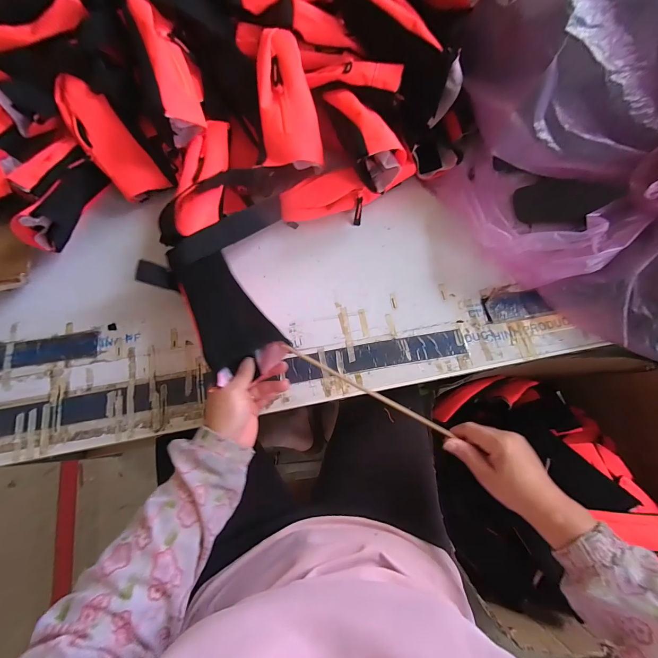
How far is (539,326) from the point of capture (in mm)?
485

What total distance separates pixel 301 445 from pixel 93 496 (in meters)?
0.773

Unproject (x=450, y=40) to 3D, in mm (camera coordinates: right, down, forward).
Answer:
(216, -511, 556)

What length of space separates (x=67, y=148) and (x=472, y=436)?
722mm

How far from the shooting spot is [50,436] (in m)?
0.429

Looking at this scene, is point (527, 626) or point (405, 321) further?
point (527, 626)

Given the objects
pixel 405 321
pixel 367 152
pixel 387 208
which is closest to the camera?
pixel 367 152

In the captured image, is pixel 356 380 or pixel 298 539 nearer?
pixel 298 539

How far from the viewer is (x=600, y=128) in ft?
1.465

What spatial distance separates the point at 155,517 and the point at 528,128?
668 mm

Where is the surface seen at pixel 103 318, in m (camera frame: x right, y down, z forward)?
(-0.351, -0.017, 0.489)

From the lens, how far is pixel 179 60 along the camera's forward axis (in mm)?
468

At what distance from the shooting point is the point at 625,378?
2.788ft

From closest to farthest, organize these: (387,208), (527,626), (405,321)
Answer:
1. (405,321)
2. (387,208)
3. (527,626)

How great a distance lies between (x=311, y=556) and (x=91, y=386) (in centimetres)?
38.0

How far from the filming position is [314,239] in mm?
535

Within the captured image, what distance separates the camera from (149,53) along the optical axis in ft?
1.415

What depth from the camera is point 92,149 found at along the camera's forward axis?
480mm

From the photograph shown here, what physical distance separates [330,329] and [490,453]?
0.873 ft

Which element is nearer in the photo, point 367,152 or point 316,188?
point 367,152

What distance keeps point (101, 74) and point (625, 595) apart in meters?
0.894

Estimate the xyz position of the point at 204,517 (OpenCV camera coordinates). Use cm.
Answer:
(-12.5, 18.9, 31.4)

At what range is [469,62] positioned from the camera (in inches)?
21.05
